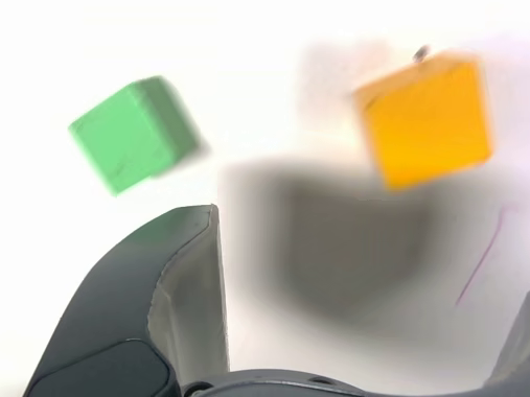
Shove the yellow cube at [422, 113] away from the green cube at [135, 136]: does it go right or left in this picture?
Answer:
right
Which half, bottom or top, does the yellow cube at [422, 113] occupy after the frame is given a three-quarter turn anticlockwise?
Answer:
bottom
